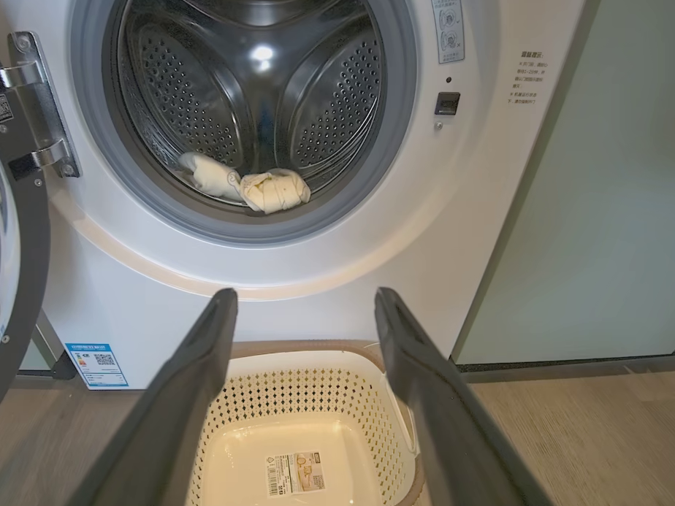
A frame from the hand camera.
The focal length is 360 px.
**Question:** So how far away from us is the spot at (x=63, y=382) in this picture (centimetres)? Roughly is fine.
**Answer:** 62 cm

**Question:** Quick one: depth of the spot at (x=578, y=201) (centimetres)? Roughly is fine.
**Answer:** 43 cm

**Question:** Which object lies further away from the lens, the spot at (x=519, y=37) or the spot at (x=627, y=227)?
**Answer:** the spot at (x=627, y=227)

